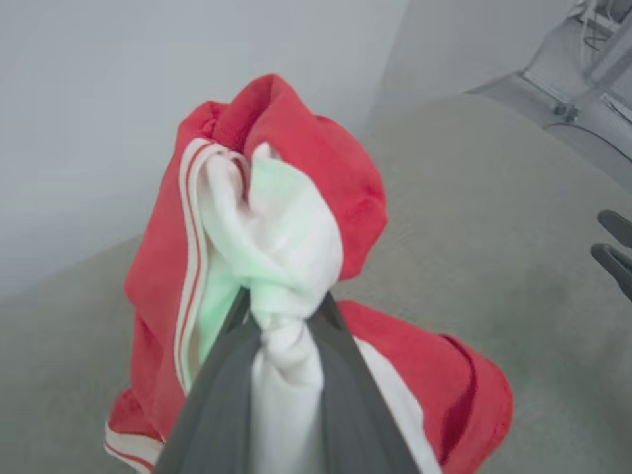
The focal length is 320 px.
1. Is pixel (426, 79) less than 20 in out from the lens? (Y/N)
N
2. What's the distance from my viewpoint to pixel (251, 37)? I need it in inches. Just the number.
13.7
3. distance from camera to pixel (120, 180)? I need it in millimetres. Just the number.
393
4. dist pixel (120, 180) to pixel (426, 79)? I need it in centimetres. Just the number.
55.7
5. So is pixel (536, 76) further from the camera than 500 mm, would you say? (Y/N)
Y
